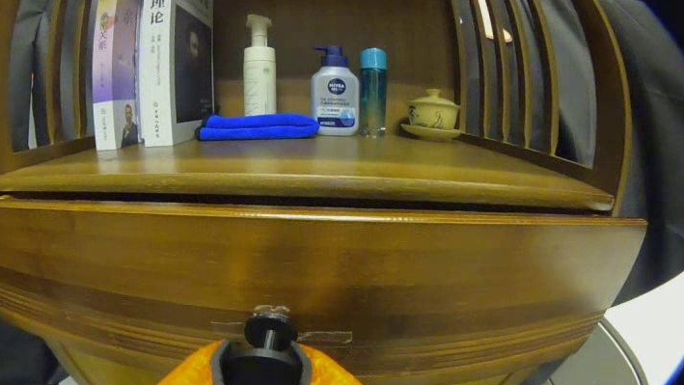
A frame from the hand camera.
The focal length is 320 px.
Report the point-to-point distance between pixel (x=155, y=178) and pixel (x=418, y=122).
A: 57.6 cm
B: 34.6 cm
B
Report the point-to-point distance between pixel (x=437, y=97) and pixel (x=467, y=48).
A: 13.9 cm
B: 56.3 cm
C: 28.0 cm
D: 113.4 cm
A
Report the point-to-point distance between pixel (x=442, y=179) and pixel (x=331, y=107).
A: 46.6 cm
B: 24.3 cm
B
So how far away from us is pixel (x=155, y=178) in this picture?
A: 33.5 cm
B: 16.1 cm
B
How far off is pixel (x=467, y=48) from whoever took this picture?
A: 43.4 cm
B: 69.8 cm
A
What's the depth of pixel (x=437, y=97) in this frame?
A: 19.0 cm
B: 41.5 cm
B
